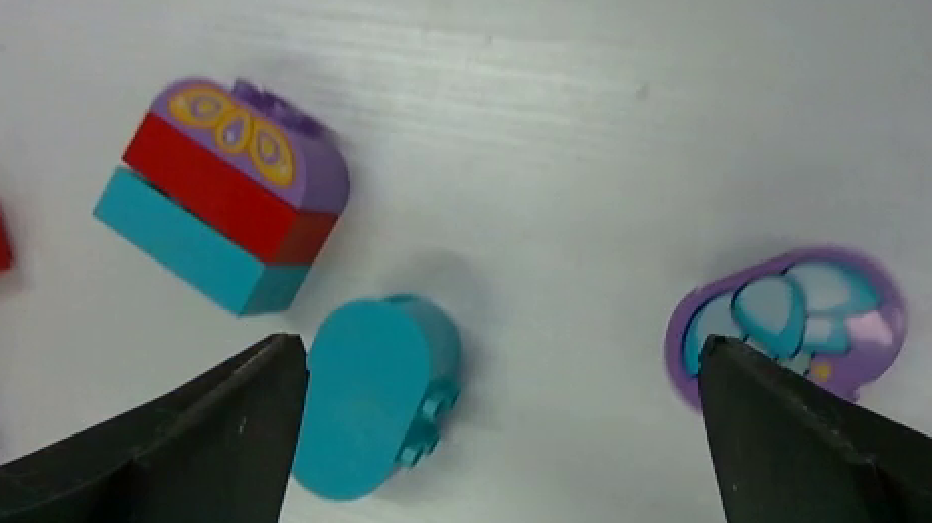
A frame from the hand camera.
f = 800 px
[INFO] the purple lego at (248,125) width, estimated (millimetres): 25
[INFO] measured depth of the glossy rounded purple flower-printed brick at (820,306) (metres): 0.205
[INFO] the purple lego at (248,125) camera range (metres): 0.245
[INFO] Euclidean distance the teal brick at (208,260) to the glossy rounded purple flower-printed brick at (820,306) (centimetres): 17.9
